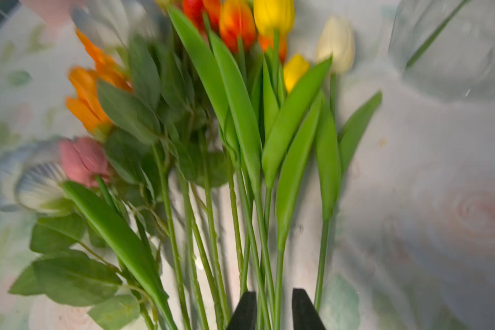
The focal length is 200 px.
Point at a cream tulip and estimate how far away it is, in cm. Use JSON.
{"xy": [336, 43], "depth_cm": 17.8}
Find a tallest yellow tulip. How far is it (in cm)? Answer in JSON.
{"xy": [281, 21], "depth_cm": 16.9}
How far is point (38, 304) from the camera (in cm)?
20.8
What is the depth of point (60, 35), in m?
0.291
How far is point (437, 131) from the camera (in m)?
0.173
